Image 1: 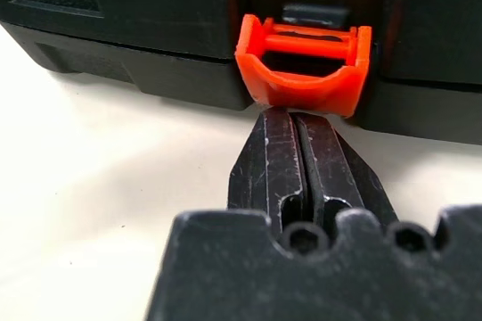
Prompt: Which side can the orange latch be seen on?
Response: right

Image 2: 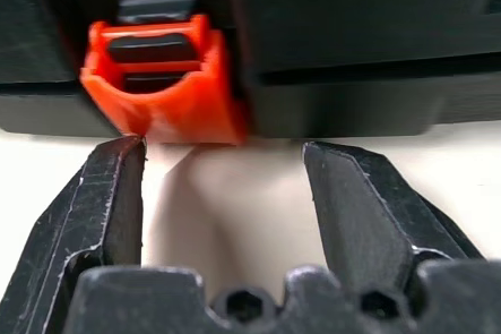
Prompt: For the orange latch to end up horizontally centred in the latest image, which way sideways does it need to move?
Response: right

